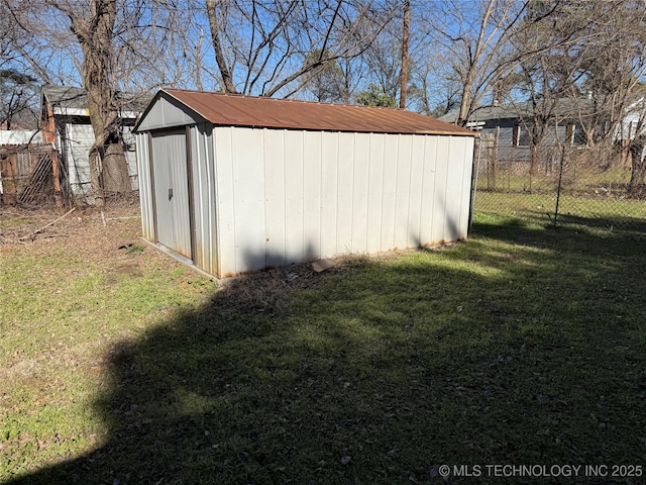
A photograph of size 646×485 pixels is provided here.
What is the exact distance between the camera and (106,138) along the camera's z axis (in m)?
11.9

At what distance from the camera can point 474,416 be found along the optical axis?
279 centimetres

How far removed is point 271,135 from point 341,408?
3.53m

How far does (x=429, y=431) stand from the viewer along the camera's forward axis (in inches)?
105

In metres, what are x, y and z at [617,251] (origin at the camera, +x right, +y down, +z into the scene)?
(4.51, 0.13, 7.09)

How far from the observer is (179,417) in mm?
2834

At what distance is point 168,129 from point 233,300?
285 centimetres

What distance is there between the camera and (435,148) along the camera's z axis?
709 centimetres

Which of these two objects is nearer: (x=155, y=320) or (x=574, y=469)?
(x=574, y=469)

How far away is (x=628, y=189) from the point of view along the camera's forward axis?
12641 millimetres

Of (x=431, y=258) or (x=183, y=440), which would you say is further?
(x=431, y=258)

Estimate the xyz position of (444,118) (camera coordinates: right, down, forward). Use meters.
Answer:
(8.27, -8.41, 31.45)

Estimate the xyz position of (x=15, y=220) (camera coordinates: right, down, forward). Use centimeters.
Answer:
(-664, -47, 998)

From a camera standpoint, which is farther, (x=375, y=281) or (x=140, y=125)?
(x=140, y=125)

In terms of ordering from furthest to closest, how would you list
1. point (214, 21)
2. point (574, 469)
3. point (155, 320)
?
point (214, 21) → point (155, 320) → point (574, 469)

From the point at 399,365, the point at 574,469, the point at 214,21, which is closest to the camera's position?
the point at 574,469

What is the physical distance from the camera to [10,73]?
18375 millimetres

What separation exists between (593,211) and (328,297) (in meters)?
8.55

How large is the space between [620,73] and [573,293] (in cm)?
1412

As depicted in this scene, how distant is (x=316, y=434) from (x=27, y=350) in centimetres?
265

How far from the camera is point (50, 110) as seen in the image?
42.1ft

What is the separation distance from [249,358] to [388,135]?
13.2 feet

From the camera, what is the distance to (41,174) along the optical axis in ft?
38.4
